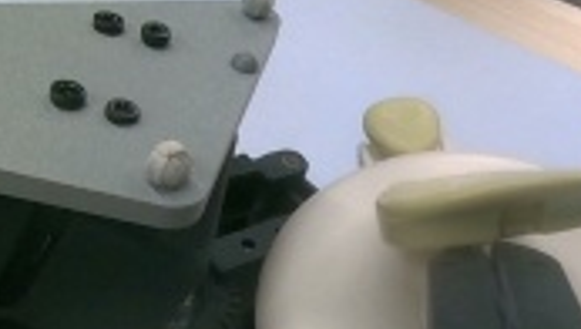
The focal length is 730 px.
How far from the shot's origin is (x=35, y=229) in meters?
0.102

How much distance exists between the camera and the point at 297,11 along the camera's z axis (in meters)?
0.455

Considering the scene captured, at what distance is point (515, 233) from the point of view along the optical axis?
0.106 meters

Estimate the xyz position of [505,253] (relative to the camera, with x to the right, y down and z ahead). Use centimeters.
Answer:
(3.0, 1.2, 10.0)

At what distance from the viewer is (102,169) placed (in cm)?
8.8

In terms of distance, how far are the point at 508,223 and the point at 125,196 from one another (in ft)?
0.177

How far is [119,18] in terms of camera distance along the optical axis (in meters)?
0.115

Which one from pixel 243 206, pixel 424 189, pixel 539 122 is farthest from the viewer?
pixel 539 122

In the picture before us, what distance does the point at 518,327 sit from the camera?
0.257 feet

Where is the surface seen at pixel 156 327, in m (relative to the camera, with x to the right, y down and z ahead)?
(-0.019, 0.023, 0.107)

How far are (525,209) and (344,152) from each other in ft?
0.803

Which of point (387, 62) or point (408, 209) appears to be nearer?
point (408, 209)

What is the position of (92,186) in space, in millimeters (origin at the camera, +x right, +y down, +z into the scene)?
(-21, 3, 85)

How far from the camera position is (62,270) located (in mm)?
102

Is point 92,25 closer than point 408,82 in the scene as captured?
Yes

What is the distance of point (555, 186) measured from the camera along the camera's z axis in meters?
0.101

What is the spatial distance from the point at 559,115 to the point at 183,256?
29.8 cm

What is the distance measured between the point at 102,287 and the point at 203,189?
25 mm

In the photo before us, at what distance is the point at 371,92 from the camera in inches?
15.14

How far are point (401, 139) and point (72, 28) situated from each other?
8.5 cm

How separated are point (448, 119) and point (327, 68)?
7.6cm

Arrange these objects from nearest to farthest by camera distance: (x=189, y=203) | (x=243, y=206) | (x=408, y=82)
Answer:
(x=189, y=203) → (x=243, y=206) → (x=408, y=82)
